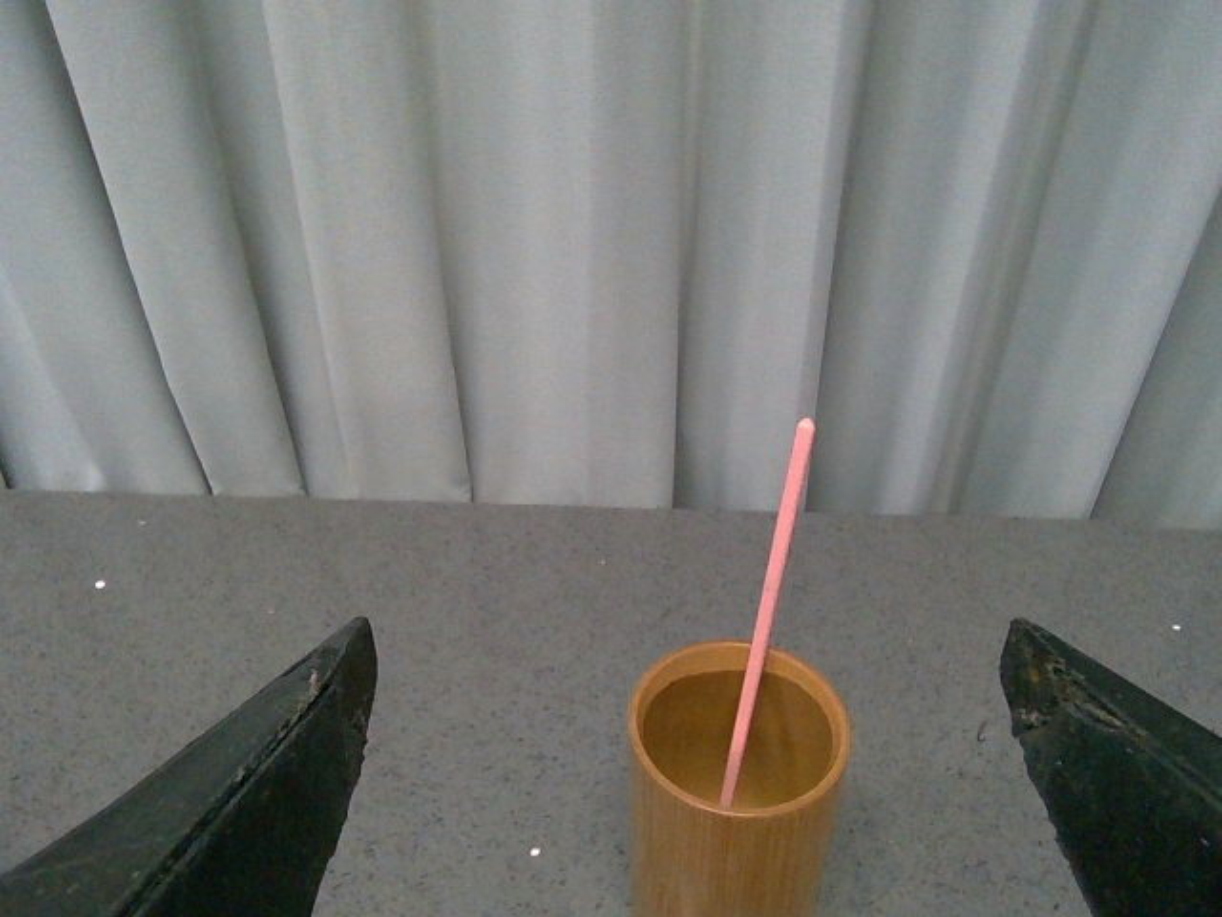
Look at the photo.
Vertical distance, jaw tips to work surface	28 cm
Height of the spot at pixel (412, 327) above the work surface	16 cm
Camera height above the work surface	36 cm
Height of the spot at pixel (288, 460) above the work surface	3 cm
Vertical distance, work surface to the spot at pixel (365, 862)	0 cm
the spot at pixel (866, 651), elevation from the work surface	0 cm
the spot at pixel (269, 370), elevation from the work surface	11 cm
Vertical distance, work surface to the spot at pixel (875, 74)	32 cm
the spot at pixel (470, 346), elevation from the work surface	13 cm
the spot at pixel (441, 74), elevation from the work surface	32 cm
